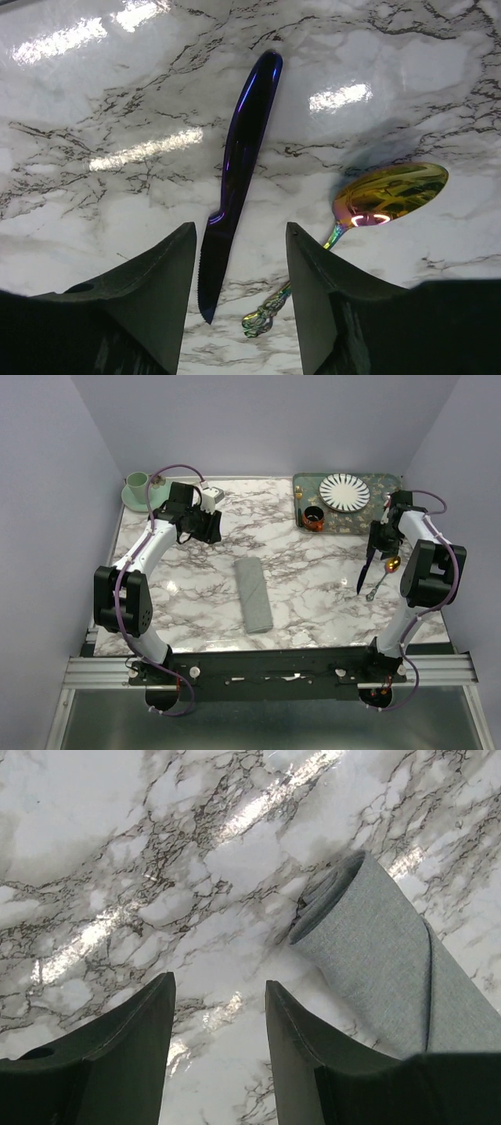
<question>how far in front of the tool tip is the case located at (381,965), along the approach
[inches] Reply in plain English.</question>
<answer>Moving straight along its axis, the tool tip reaches the level of the case located at (381,965) after 3.3 inches.</answer>
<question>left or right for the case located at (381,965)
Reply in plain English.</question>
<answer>To grasp the case located at (381,965), the jaws have to slide right.</answer>
